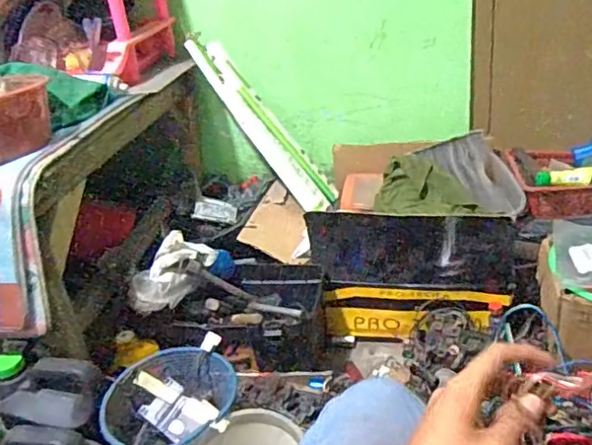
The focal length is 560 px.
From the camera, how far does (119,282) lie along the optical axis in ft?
3.994

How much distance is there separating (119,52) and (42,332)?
22.32 inches

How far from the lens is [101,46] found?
3.618ft

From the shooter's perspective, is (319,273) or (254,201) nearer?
(319,273)

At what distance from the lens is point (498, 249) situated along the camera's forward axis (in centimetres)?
114.1

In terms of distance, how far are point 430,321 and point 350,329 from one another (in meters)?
0.182

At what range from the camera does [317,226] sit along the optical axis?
117.7 cm

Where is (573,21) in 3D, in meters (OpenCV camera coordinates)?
(0.631, -0.456, 1.236)

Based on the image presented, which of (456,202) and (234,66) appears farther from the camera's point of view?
(234,66)

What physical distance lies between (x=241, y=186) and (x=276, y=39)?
38.8 centimetres

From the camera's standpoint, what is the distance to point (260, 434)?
86.5 centimetres

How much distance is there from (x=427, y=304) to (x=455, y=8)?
2.187 ft

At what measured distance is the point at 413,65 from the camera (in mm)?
1329

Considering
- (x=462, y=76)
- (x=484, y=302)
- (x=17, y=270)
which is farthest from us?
(x=462, y=76)

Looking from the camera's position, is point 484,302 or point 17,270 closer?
point 17,270

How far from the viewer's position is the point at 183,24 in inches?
53.96

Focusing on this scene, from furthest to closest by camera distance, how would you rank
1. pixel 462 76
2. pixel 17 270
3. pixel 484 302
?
pixel 462 76, pixel 484 302, pixel 17 270

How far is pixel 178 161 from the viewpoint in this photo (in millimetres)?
1426

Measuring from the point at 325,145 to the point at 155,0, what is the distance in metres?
0.541

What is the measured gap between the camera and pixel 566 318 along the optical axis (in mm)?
1024

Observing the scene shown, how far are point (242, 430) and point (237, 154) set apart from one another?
2.656 ft

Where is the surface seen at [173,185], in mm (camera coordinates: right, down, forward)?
(-304, -92, 1408)

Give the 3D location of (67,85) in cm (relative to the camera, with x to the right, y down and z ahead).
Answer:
(-44.6, -26.9, 110.2)
